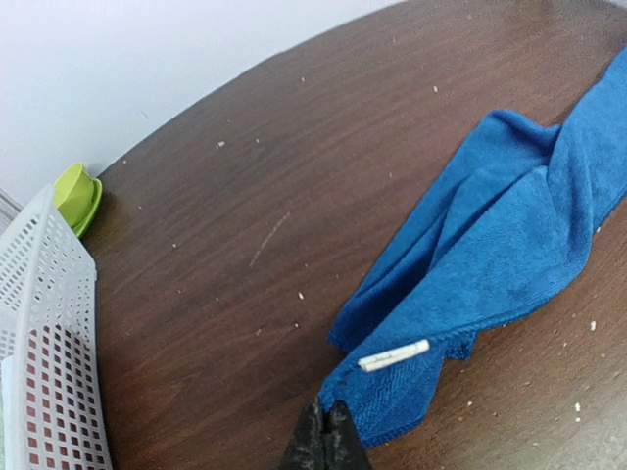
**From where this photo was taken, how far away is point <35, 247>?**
Around 205 mm

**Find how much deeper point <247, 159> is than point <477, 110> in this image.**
Around 63 mm

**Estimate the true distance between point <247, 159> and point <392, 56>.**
Around 228 mm

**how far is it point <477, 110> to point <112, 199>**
Around 472 mm

